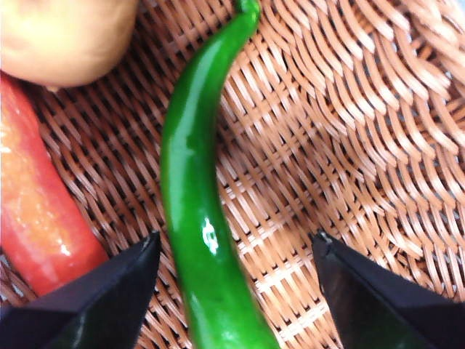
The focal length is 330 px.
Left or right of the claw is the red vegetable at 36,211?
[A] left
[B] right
A
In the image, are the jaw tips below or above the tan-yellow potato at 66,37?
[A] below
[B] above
A
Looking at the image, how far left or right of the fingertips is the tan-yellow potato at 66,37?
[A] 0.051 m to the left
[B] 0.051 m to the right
A
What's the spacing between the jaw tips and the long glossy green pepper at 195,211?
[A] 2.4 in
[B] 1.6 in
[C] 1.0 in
C
